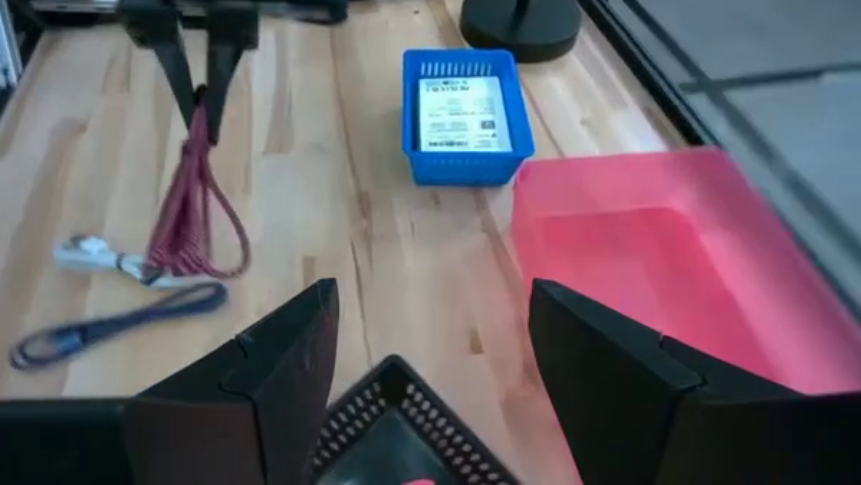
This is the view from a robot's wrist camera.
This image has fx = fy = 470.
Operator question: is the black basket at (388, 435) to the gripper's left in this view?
Yep.
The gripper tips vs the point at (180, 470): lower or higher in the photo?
Higher.
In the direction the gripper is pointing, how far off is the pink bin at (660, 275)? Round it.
Approximately 26 centimetres.
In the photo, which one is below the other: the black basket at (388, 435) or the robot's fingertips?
The black basket at (388, 435).
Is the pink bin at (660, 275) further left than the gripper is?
Nope.
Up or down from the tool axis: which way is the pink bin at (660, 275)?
Down.
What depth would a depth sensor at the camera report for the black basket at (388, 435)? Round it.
Approximately 32 centimetres.
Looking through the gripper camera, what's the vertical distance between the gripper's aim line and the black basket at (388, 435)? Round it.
19 centimetres down.
